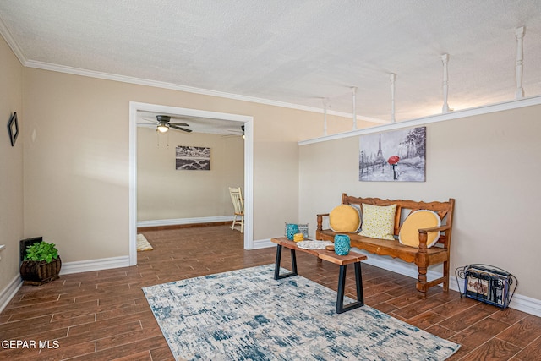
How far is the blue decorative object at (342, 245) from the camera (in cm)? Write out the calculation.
Edge pixels: (342, 234), (342, 255)
True span ~ 20.7 cm
Span in the image = 255 - 234 = 21 px
Focal length ~ 290 px
Depth = focal length * true span / span in the image = 290 * 20.7 / 21 = 285.9 cm
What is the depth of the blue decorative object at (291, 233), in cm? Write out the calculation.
Edge pixels: (292, 223), (292, 240)
True span ~ 20.8 cm
Span in the image = 240 - 223 = 17 px
Depth = focal length * true span / span in the image = 290 * 20.8 / 17 = 354.8 cm
